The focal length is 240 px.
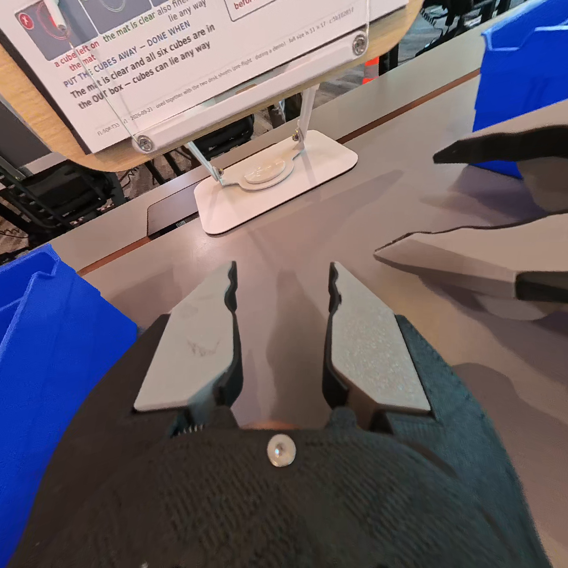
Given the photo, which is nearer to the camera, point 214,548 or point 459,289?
point 214,548

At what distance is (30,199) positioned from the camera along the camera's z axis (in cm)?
53.5

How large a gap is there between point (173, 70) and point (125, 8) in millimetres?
39

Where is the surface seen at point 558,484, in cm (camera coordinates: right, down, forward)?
(12.4, 9.0, 10.8)

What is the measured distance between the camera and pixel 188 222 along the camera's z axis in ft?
1.133

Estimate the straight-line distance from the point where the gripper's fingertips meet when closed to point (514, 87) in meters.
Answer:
0.222

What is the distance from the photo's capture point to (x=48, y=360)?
13.5 cm

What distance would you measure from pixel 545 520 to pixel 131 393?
0.174 metres

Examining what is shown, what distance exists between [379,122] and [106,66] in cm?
33.9

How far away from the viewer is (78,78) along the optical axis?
0.176 metres

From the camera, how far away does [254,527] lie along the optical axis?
0.040 metres

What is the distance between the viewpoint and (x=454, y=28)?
214.4 centimetres

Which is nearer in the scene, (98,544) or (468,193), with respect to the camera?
(98,544)

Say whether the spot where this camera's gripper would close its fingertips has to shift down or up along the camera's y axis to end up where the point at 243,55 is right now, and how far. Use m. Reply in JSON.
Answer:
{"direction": "up", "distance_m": 0.164}

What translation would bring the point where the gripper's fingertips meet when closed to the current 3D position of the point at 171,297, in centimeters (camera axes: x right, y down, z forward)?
(-12.2, 2.9, 10.6)

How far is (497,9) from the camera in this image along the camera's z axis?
2329 mm

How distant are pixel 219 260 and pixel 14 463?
0.204 m

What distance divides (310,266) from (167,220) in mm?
260

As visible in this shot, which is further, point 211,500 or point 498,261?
point 498,261

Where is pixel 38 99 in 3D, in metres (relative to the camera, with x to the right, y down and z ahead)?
(-0.185, -0.139, 0.180)

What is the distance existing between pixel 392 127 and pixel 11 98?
0.399 metres

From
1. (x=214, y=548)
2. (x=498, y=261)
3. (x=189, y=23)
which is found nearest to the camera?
(x=214, y=548)

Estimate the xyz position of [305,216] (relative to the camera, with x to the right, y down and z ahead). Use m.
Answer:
(0.025, -0.077, 0.275)

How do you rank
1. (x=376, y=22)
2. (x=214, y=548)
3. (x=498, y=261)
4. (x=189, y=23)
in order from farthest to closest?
(x=376, y=22) > (x=189, y=23) > (x=498, y=261) > (x=214, y=548)

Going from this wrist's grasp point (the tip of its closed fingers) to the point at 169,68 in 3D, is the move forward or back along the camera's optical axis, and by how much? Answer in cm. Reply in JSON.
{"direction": "forward", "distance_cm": 2.9}

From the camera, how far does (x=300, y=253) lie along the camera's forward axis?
0.243 meters

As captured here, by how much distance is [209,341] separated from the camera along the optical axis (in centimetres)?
8.0
